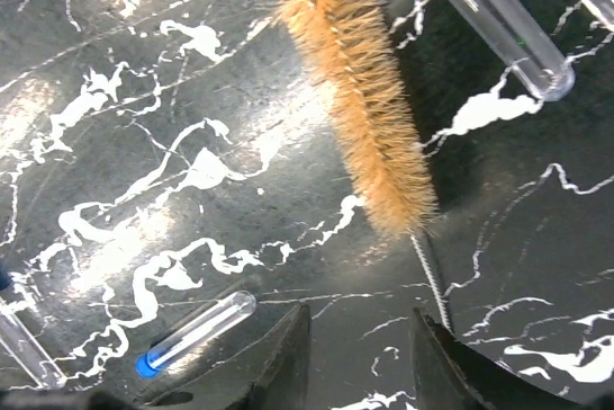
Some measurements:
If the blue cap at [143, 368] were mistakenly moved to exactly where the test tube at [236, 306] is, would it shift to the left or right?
right
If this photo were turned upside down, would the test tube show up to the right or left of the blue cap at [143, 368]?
left
